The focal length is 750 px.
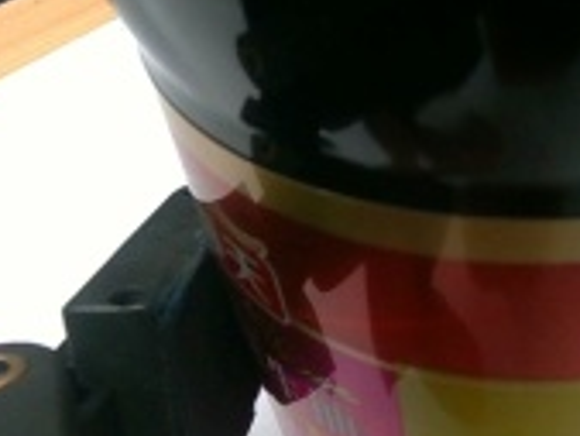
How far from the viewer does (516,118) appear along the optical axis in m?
0.047

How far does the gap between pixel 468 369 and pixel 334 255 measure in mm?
16

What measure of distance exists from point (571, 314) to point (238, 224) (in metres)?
0.030

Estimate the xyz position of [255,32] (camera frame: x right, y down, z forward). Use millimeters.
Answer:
(-2, -12, 51)

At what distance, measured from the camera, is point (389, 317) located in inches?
2.52

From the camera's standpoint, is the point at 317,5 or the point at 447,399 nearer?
the point at 317,5

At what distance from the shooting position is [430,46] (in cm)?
4.6

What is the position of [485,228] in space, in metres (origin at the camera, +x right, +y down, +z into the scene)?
(0.015, 0.001, 0.054)

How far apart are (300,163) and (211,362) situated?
0.038 m

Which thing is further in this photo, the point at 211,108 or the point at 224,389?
the point at 224,389

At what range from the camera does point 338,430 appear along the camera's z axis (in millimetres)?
80

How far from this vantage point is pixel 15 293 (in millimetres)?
264

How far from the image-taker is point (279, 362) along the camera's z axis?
82 millimetres

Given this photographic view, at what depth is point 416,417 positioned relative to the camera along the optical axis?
0.071 m

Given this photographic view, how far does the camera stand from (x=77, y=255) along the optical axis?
0.961 ft

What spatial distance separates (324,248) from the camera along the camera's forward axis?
0.062m

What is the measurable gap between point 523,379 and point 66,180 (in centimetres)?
29.6

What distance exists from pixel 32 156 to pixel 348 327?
300mm

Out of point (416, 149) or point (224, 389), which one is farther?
point (224, 389)

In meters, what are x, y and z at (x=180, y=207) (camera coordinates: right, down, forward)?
(-0.013, -0.001, 0.100)
